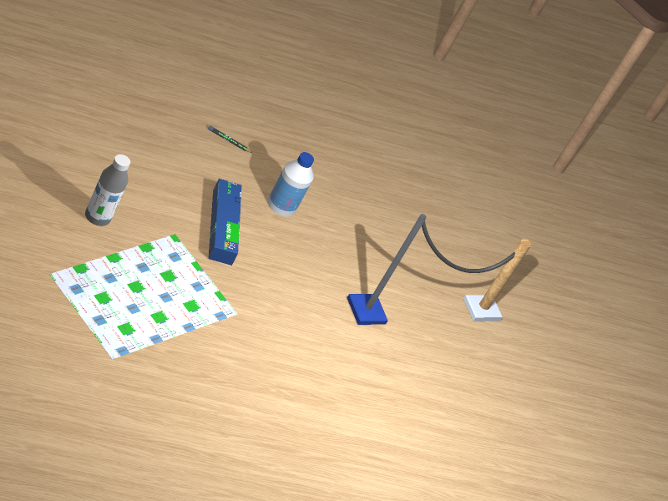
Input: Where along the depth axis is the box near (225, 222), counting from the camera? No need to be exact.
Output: I'd say 3.9 meters.
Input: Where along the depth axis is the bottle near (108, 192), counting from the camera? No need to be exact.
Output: I'd say 3.8 meters.
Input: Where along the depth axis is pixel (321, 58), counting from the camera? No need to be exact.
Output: I'd say 4.4 meters.
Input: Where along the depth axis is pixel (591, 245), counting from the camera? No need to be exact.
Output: I'd say 4.4 meters.
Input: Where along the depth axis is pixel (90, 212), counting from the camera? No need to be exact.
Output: I'd say 3.8 meters.
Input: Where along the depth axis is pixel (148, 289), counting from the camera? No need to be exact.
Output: I'd say 3.8 meters.
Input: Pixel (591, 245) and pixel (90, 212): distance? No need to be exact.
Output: About 1.1 meters, straight-line.
